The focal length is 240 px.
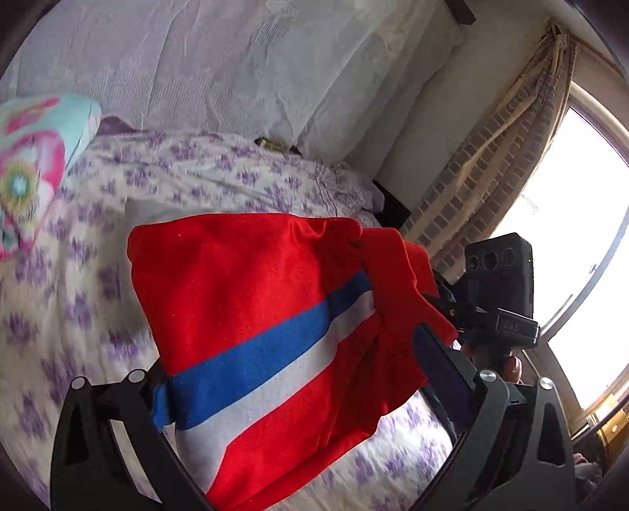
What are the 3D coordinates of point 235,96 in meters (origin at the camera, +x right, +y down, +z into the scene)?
(-0.203, -0.428, 0.514)

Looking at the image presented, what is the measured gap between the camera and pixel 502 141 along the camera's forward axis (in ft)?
1.857

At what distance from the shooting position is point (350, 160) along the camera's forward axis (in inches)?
35.90

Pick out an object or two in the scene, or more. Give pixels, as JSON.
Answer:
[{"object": "bed", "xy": [78, 306]}]

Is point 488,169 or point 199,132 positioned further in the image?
point 488,169

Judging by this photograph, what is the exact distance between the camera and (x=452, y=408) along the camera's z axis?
0.214 feet

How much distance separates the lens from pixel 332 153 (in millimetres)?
816

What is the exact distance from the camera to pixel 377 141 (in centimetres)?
89.6

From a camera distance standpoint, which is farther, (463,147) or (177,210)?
(463,147)

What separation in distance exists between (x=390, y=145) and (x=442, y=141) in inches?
9.02

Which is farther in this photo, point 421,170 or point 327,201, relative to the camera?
point 421,170

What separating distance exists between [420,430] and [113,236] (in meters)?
0.644

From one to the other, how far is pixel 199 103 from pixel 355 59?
49.5 cm

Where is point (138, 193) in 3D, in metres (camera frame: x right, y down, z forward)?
(-0.356, -0.132, 0.388)

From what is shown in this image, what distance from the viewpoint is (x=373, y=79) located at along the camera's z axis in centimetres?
65.5

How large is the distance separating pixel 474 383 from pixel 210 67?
71.4 centimetres

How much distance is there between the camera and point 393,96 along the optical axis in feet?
2.549

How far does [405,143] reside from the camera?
0.917m
